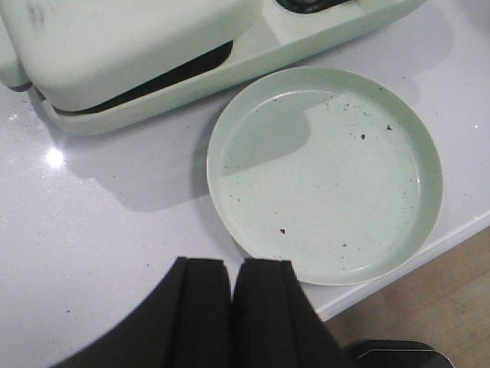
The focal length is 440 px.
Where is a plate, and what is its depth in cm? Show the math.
Location: (325, 167)
Edges: (217, 121), (432, 228)
Apparent size = sqrt((432 - 217)^2 + (228 - 121)^2) = 240 px
Actual size: about 18.7 cm
Distance from the camera = focal length * actual size / apparent size = 440 * 18.7 / 240 = 34.3 cm
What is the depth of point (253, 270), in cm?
10.6
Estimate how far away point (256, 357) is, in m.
0.076
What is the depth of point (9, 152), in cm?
36.4
